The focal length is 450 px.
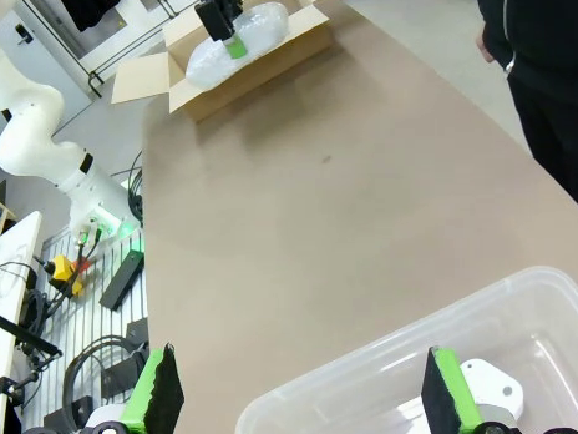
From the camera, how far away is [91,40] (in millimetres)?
3510

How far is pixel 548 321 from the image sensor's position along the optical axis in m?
0.38

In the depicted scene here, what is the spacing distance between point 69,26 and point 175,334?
12.213ft

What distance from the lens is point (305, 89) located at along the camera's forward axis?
85.6 centimetres

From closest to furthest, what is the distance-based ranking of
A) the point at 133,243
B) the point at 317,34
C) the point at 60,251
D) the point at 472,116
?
the point at 472,116, the point at 317,34, the point at 133,243, the point at 60,251

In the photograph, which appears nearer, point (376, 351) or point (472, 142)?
point (376, 351)

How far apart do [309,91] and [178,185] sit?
0.31 metres

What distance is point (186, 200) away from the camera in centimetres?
80.8

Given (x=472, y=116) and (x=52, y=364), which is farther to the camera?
(x=52, y=364)

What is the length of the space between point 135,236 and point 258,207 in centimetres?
49.0

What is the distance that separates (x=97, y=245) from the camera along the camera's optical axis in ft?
3.55

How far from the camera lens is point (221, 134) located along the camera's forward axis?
0.89m

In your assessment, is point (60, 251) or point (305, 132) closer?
point (305, 132)

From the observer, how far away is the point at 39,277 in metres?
1.13

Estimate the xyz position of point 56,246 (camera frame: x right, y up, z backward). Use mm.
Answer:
(-680, -83, -1203)

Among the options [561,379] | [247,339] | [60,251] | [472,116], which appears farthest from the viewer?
[60,251]

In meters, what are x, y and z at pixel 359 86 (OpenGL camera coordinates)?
(0.127, 0.234, -0.784)

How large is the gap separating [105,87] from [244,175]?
143.84 inches

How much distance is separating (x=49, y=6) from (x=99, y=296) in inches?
131.79

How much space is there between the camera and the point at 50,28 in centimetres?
325.5

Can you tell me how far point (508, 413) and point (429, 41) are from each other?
2.34 metres

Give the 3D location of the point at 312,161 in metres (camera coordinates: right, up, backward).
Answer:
(0.037, 0.088, -0.716)

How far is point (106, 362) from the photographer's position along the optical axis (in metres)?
0.84
